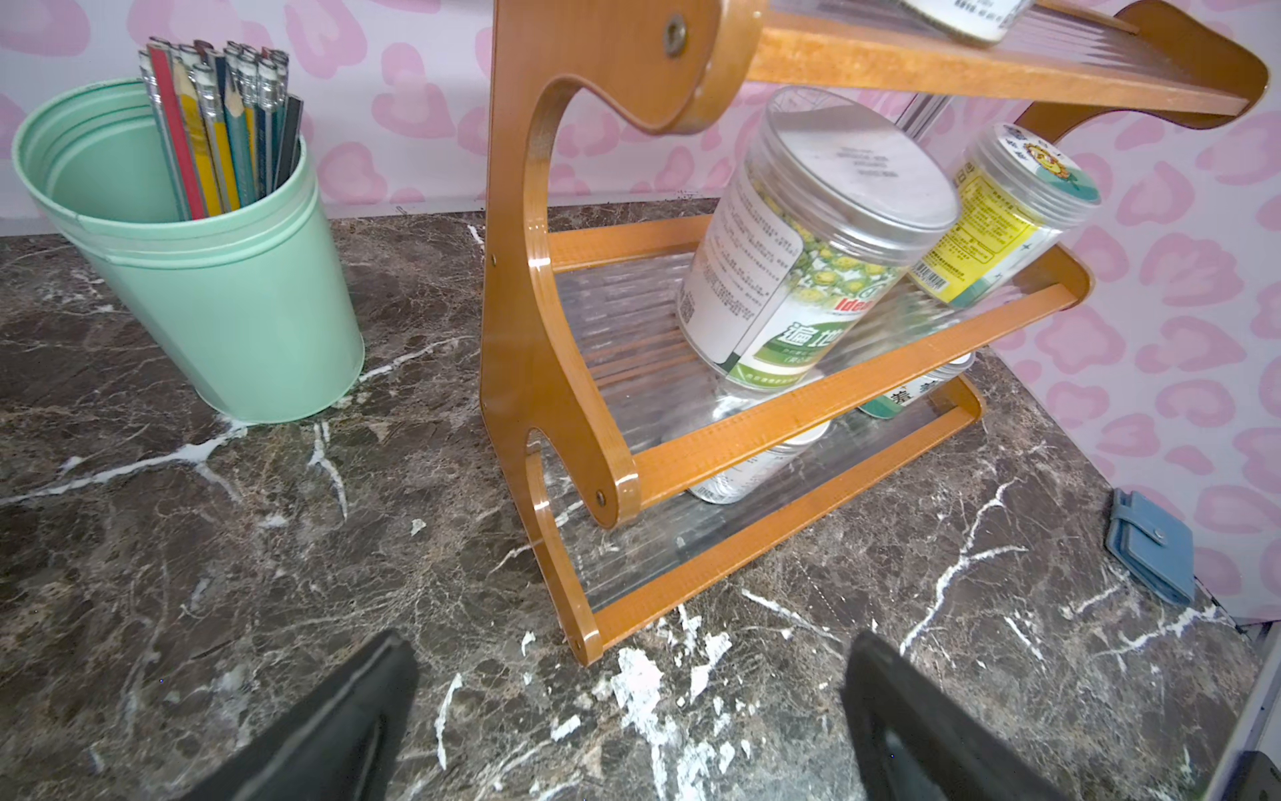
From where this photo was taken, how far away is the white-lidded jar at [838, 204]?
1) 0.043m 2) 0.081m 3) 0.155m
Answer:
3
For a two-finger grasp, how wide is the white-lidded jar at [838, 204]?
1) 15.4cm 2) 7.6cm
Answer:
2
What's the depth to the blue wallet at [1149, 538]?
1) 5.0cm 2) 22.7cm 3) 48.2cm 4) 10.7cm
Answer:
3
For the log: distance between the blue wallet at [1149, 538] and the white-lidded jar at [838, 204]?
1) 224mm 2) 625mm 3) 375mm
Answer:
2
